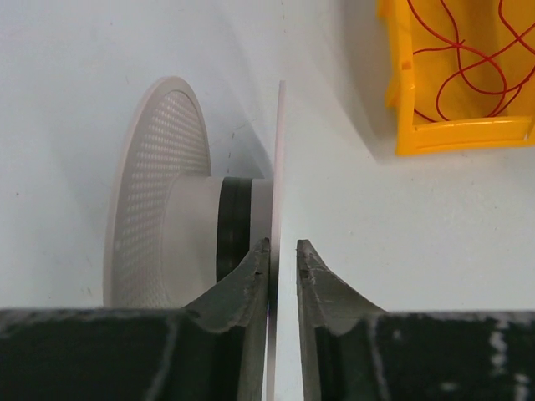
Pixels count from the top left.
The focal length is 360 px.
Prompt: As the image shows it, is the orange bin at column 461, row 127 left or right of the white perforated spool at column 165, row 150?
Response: Right

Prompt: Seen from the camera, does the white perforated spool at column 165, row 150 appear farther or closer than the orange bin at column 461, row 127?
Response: Closer

